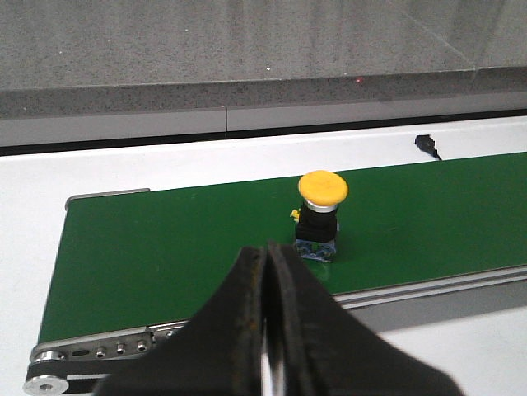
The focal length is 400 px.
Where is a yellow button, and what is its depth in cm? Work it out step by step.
Position in the image: (323, 187)
Edge pixels: (299, 188), (347, 188)
Apparent size = 347 - 299 = 48 px
Physical size ≈ 3.8 cm
Distance = focal length · physical size / apparent size = 400 · 3.8 / 48 = 31.7 cm
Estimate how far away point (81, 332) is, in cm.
29.3
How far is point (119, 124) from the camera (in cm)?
56.2
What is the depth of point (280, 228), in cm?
37.8
